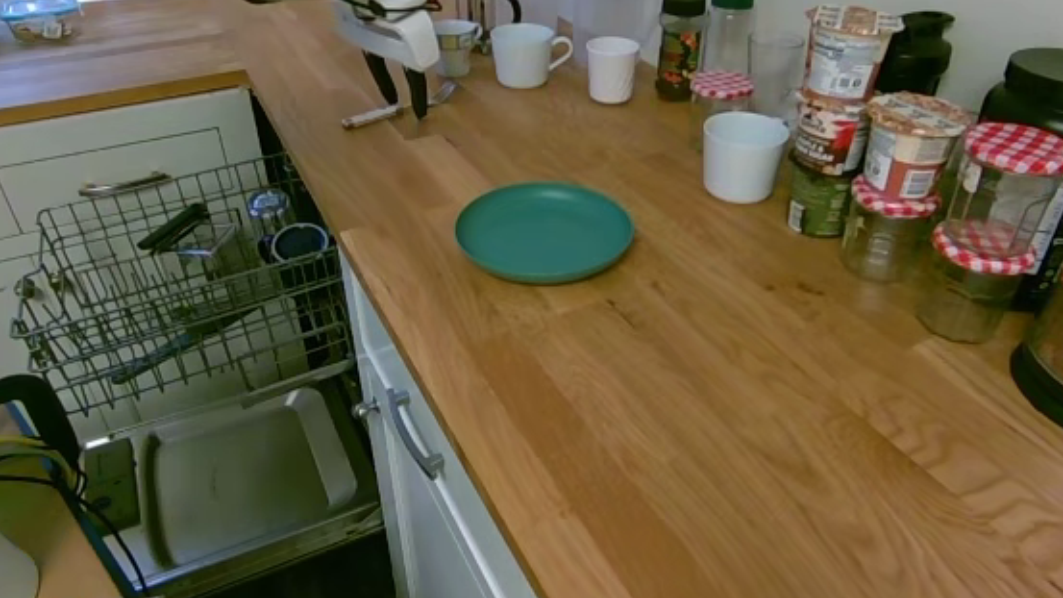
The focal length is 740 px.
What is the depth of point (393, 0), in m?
0.950
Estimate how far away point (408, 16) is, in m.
0.969
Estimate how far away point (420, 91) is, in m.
1.065
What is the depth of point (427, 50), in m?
0.992
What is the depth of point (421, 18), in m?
0.975
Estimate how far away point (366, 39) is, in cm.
106.2
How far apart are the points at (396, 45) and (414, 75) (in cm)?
5.2
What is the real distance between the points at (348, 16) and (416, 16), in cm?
15.0
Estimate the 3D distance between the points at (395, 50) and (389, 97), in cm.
13.9
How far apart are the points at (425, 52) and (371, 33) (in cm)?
10.4
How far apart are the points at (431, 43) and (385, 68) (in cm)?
15.7
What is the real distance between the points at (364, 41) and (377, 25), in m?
0.060
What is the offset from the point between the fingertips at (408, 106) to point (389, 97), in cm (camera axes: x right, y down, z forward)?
-3.3, -1.8, 1.5
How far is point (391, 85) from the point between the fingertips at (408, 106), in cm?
4.6
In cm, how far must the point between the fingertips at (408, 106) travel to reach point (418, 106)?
5.5
